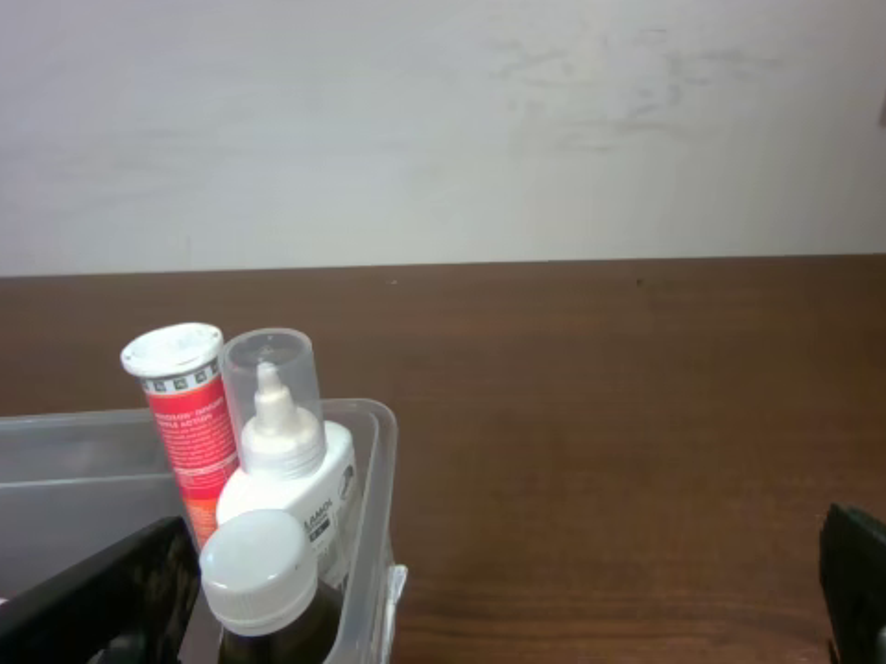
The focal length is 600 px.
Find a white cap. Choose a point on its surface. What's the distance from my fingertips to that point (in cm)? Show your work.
Where the fingertips would meet: at (482, 549), depth ~ 9.5 cm
White cap: at (257, 559), depth ~ 16.3 cm
Forward = object depth - fingertip depth = 16.3 - 9.5 = 6.8 cm
Right of the fingertips ~ -6.2 cm
Down from the fingertips ~ 2.8 cm
Total distance = sqrt(forward**2 + right**2 + down**2) = sqrt(6.8**2 + (-6.2)**2 + 2.8**2) = 9.6 cm
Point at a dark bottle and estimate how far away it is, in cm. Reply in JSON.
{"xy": [274, 605], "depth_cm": 16.0}
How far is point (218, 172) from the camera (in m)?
0.592
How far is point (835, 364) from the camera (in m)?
0.435
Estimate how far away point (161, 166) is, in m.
0.590
